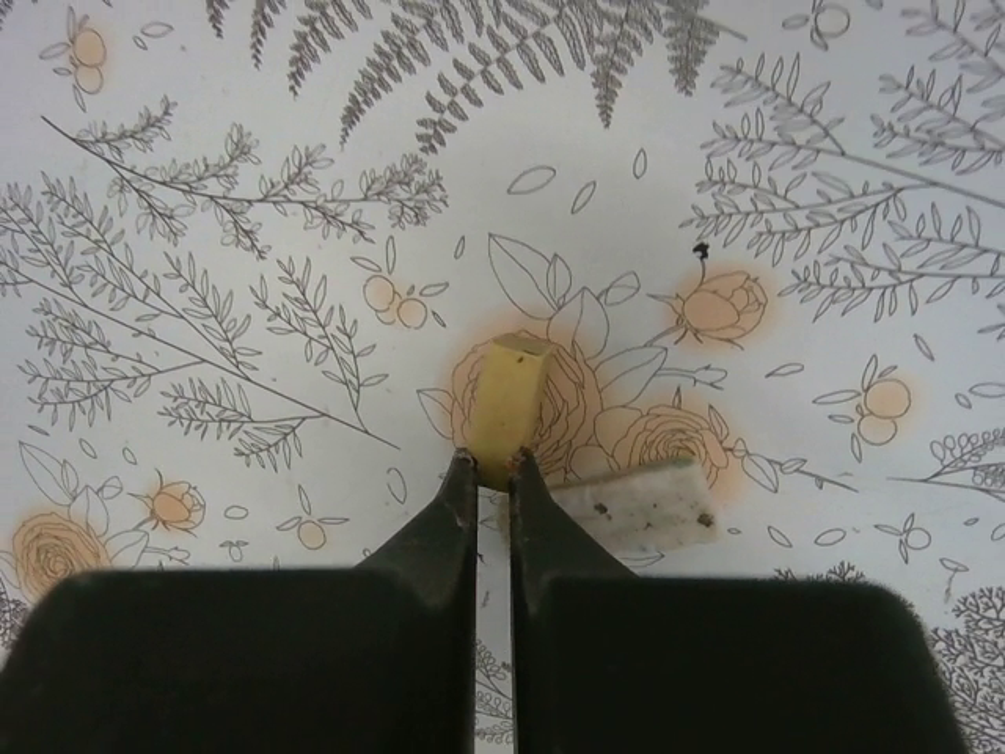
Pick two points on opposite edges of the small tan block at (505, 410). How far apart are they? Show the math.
Real span ≈ 1.5 cm
Opposite edges: (475, 403), (538, 419)
Apparent span = sqrt((538 - 475)^2 + (419 - 403)^2) = 65 px
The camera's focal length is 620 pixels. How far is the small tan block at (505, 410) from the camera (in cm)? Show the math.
Distance from the camera = focal length * real span / apparent span = 620 * 1.5 / 65 = 14.3 cm
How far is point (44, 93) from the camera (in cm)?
17.4
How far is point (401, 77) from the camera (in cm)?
15.3
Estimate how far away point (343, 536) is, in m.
0.185
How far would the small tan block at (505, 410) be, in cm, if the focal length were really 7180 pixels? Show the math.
Distance from the camera = focal length * real span / apparent span = 7180 * 1.5 / 65 = 165.7 cm
